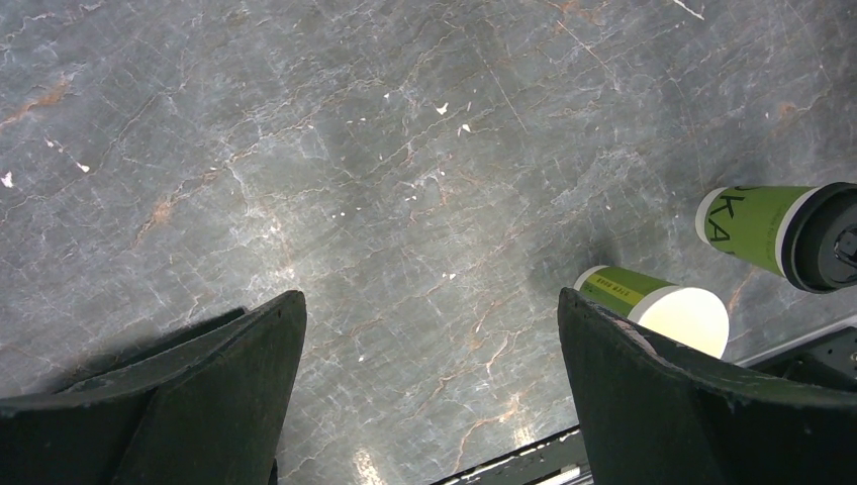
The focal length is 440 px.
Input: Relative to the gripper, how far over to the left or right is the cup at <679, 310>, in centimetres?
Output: 18.3 centimetres right
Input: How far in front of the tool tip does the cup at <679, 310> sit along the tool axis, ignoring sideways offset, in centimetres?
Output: 8.5 centimetres
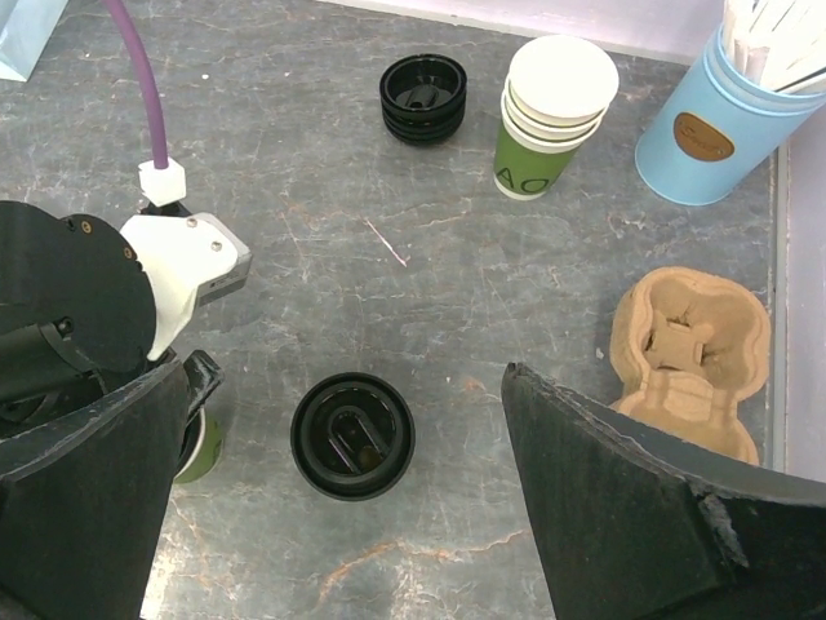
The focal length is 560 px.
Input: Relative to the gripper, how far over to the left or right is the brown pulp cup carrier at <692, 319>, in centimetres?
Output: 29.3 centimetres right
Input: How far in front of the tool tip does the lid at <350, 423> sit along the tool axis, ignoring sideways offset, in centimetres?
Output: 10.5 centimetres
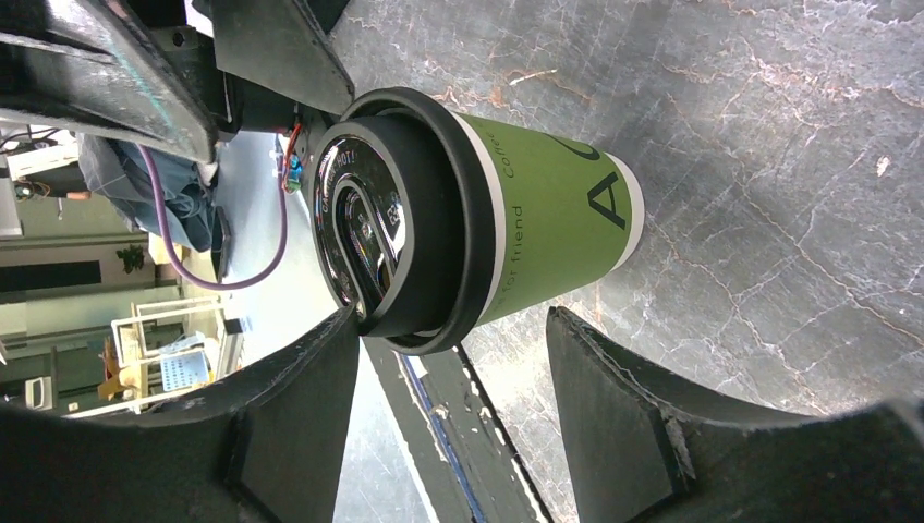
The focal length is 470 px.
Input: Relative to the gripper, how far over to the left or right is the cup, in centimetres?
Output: 0.7 centimetres right
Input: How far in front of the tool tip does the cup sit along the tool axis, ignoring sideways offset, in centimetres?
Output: 0.8 centimetres
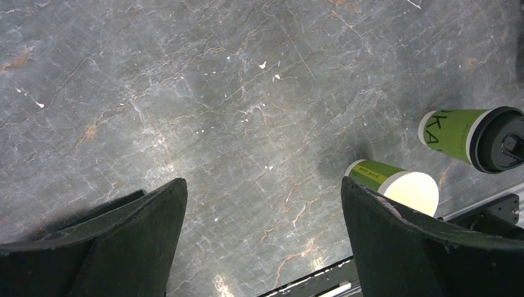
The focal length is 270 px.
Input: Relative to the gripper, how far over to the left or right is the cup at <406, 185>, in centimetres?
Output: 17.4 centimetres right
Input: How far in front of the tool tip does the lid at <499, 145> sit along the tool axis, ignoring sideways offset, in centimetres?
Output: 13.1 centimetres
